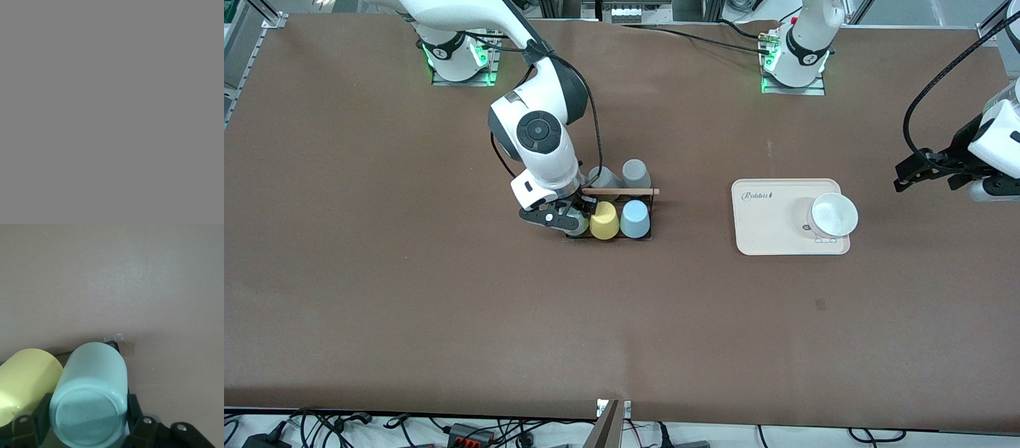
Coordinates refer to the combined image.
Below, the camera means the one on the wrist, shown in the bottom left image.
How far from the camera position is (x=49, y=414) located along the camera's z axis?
13.1 cm

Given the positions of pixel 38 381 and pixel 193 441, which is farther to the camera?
pixel 38 381

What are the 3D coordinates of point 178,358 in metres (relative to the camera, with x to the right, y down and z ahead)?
(0.106, 0.036, 0.294)

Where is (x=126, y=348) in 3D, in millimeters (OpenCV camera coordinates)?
(23, 20, 289)

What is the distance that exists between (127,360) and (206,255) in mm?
198

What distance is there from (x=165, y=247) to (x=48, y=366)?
0.773ft

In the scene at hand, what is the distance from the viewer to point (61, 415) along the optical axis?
0.12 m

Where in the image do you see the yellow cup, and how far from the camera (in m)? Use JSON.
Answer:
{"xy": [14, 385], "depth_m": 0.139}

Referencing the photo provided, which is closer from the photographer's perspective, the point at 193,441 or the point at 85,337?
the point at 193,441

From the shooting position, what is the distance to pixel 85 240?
0.874 ft

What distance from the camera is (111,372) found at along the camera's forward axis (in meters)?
0.14

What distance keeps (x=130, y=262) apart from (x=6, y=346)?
23.7 centimetres

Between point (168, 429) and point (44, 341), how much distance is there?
0.23m

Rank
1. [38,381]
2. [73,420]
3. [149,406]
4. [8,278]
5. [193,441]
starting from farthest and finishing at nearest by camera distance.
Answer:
1. [149,406]
2. [8,278]
3. [38,381]
4. [73,420]
5. [193,441]

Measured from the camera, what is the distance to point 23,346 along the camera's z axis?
0.28 meters

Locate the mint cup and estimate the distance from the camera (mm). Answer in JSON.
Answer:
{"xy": [91, 392], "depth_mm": 124}

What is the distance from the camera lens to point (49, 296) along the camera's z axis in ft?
0.90

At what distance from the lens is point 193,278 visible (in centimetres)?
27.8

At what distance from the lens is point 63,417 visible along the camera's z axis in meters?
0.12
